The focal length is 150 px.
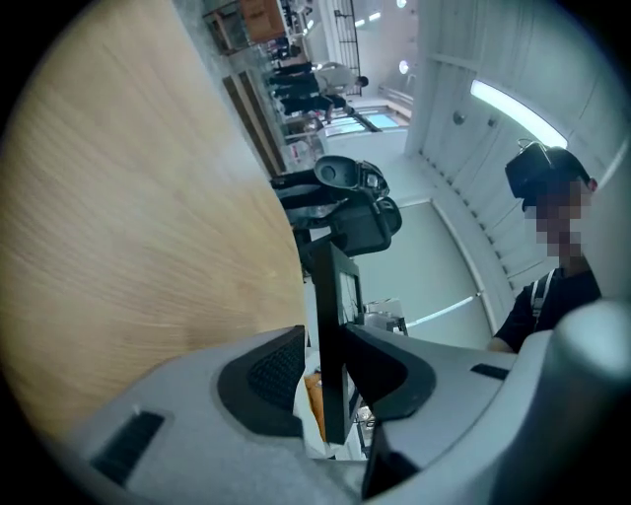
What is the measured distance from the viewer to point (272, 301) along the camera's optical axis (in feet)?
0.860

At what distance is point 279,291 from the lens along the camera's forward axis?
30.3 centimetres

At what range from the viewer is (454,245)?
5.328 feet

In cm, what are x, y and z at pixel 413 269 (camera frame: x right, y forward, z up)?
(115.6, 162.4, -20.2)

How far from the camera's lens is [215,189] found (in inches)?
6.18

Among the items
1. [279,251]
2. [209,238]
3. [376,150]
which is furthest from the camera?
[376,150]

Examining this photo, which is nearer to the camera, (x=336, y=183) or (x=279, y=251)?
(x=279, y=251)

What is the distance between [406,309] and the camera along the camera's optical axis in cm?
147.3

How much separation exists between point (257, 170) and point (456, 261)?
2329 millimetres

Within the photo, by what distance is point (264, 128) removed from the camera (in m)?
1.387

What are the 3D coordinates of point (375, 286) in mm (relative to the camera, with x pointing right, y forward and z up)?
(661, 1644, -387)

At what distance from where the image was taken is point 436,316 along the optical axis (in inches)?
53.63

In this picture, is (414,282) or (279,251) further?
(414,282)

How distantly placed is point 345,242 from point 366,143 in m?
2.783

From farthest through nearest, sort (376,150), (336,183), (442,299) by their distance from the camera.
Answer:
(376,150)
(442,299)
(336,183)

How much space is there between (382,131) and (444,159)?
1785 millimetres

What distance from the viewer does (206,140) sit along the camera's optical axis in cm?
13.8

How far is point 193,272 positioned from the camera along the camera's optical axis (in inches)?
4.40

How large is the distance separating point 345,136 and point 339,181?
2504 millimetres

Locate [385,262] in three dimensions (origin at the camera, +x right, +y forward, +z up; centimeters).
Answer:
(82.8, 172.5, -11.9)

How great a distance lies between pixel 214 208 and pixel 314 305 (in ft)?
4.735

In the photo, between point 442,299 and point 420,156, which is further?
point 420,156

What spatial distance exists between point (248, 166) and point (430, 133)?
2.950 m
